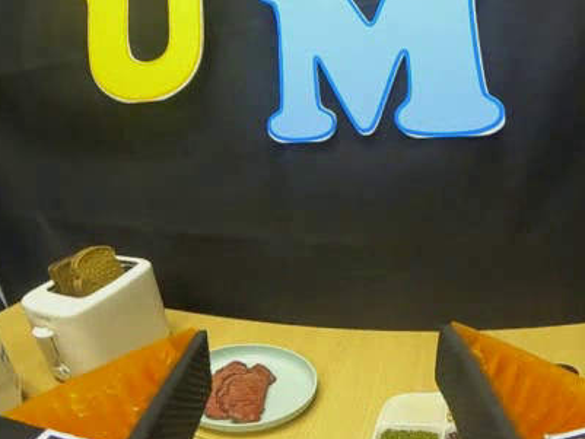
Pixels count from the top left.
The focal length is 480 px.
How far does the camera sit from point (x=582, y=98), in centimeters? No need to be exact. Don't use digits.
fifty-one centimetres
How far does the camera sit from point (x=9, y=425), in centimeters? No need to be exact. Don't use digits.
eight centimetres
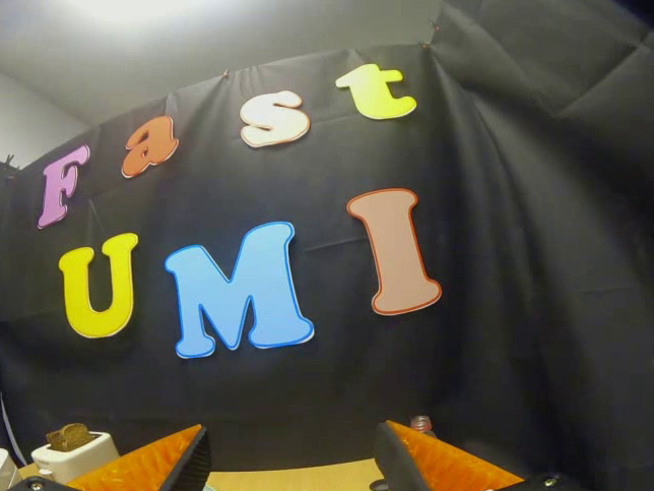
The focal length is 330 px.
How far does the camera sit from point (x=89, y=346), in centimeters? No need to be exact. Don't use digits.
sixty-eight centimetres
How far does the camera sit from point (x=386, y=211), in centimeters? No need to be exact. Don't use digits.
seventy-two centimetres
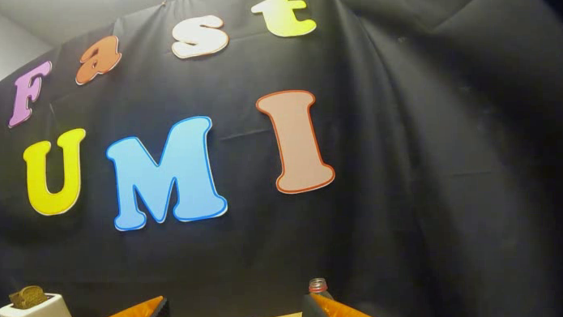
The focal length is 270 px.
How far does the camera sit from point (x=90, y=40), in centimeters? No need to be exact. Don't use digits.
seventy-seven centimetres
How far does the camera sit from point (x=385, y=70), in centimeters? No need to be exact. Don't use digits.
sixty-nine centimetres
